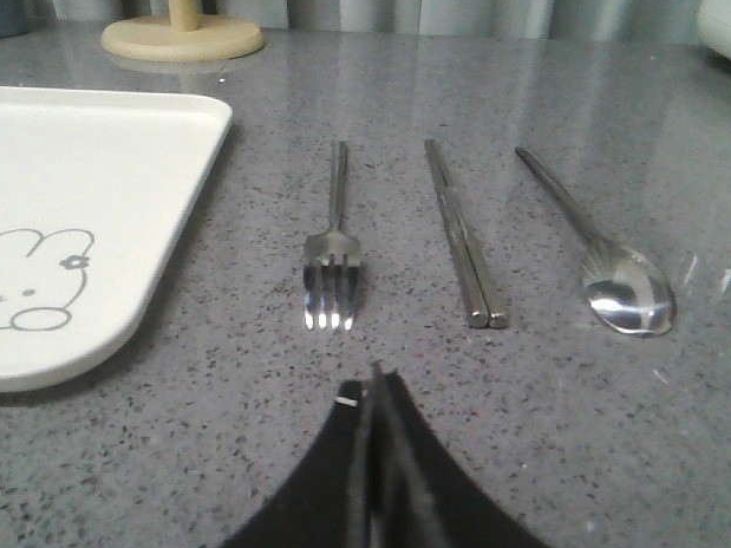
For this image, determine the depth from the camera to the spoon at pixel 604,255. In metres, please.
0.268 m.
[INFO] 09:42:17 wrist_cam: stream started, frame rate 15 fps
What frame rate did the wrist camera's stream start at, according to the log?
The stream started at 15 fps.
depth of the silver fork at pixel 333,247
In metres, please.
0.243 m.
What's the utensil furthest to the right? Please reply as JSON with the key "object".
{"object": "spoon"}
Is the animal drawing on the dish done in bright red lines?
No, the drawing is done in thin dark lines.
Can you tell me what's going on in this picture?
Some metal utensils are laid out on a speckled grey surface: a fork, a pair of chopsticks and a spoon. A white dish with a line drawing of an animal sits to the left, and a dark gripper reaches in from the bottom. A round wooden base and a few partly visible items are in the background.
